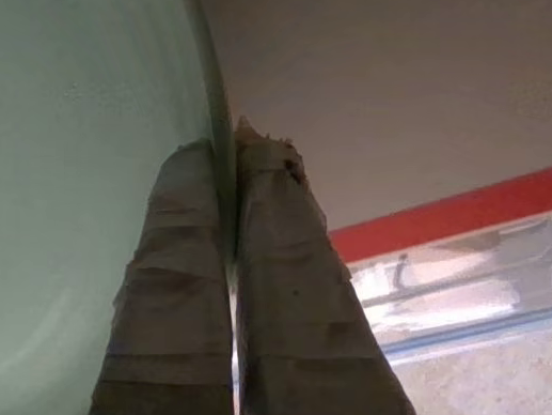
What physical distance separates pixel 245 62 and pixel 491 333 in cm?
23.8

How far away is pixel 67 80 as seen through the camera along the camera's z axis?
0.508 feet

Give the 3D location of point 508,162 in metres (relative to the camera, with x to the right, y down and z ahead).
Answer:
(0.051, -0.010, 0.163)

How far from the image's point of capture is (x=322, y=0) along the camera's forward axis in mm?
171

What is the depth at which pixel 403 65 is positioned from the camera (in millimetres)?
167

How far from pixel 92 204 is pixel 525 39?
0.10 metres

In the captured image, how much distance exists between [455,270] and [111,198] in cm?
24.4

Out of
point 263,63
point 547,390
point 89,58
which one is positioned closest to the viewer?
point 89,58

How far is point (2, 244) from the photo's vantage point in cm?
17.0

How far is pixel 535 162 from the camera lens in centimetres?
16.2

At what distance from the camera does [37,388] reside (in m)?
0.17

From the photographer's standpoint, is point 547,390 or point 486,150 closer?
point 486,150

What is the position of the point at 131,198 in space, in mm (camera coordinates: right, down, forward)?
(-34, -2, 157)

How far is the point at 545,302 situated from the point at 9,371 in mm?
264

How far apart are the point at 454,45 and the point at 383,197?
0.04 meters

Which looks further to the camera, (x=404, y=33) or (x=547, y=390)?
(x=547, y=390)

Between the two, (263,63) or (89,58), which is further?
(263,63)

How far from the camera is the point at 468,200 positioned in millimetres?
168

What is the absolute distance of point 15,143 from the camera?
0.537 feet

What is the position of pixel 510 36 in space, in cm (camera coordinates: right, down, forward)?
(5.0, -3.7, 16.0)

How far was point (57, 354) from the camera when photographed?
6.67 inches

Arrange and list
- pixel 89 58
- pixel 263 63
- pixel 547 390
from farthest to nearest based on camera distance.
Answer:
pixel 547 390, pixel 263 63, pixel 89 58

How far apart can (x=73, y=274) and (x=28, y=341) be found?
23mm
